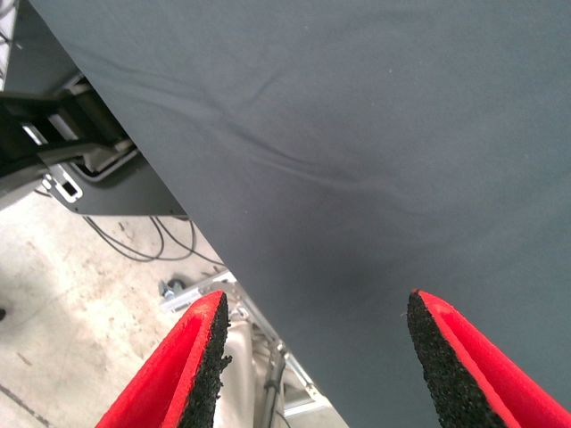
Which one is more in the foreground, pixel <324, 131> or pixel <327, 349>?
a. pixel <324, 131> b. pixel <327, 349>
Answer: a
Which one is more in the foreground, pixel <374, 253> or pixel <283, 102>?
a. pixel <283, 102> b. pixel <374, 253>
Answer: a
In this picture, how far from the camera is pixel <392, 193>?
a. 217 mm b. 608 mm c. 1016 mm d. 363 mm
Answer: a
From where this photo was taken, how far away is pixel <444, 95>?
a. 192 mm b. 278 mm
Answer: a
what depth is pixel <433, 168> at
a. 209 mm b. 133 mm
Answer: a
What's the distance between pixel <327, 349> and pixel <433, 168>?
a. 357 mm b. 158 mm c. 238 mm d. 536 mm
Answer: b
